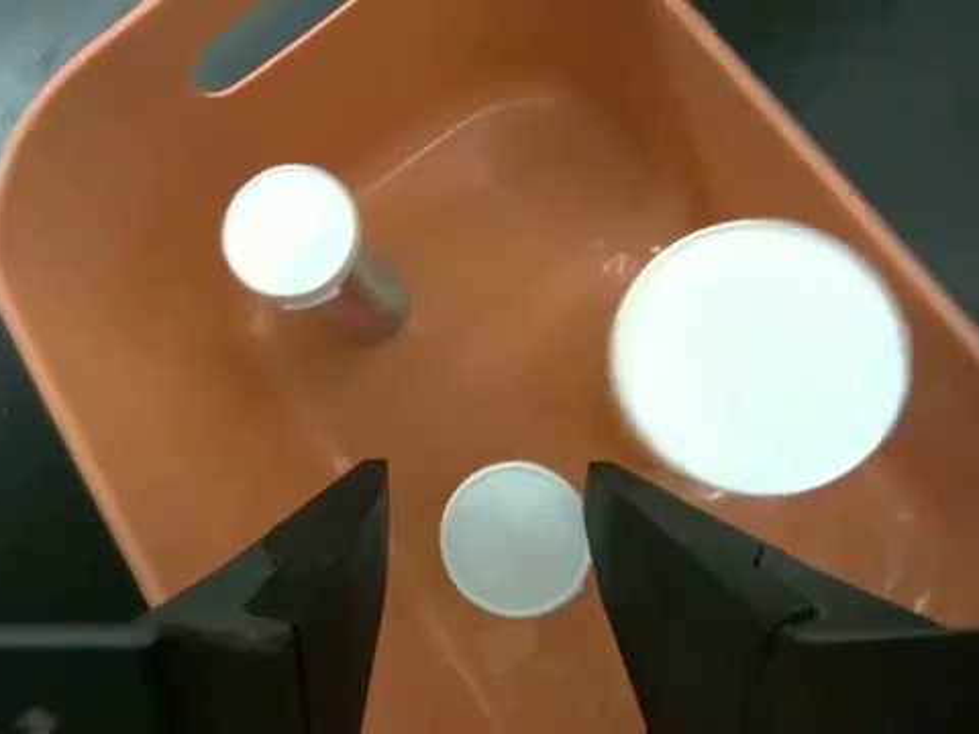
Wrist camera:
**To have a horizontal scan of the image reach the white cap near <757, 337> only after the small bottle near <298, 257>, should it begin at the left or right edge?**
left

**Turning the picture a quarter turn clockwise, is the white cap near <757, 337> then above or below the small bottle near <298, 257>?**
below

